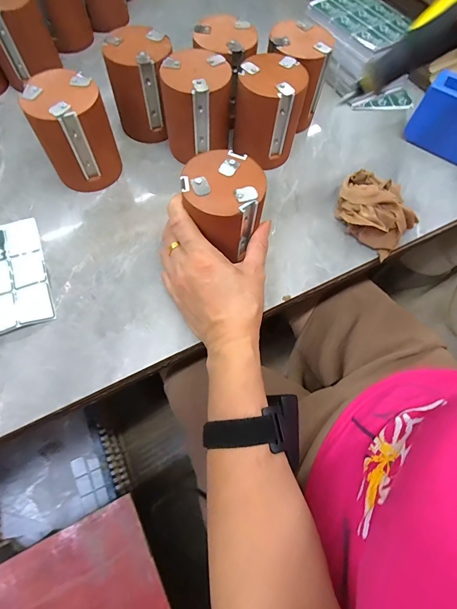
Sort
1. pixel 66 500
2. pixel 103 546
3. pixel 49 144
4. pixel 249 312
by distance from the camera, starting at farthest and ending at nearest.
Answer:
pixel 66 500
pixel 103 546
pixel 49 144
pixel 249 312

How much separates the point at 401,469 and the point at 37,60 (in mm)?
628

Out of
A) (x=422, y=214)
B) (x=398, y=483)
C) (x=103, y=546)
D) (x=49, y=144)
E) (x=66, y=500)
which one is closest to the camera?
(x=398, y=483)

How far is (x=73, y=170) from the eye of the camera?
38.5 cm

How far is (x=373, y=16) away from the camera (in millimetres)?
467

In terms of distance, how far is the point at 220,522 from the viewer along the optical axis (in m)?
0.231

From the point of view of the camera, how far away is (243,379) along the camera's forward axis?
0.273m

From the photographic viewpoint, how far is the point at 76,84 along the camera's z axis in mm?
337

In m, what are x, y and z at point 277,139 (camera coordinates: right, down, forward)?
(0.061, -0.204, 0.403)

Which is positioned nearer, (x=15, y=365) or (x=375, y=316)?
(x=15, y=365)

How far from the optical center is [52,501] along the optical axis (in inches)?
29.80

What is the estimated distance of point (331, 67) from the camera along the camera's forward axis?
49.9 cm

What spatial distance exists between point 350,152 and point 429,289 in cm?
89.8

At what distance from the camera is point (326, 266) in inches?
15.15

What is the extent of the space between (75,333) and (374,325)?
36.7 cm

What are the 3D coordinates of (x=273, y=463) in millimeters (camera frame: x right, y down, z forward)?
(35, 122, 252)

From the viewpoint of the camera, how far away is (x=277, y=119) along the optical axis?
38.0cm

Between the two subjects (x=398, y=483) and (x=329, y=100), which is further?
(x=329, y=100)

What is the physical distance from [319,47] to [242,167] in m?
0.215

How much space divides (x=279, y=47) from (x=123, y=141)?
8.83 inches

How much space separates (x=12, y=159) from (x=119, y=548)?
1.822 feet

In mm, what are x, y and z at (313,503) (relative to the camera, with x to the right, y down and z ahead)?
(73, 172, 283)

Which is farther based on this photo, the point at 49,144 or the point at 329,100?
the point at 329,100
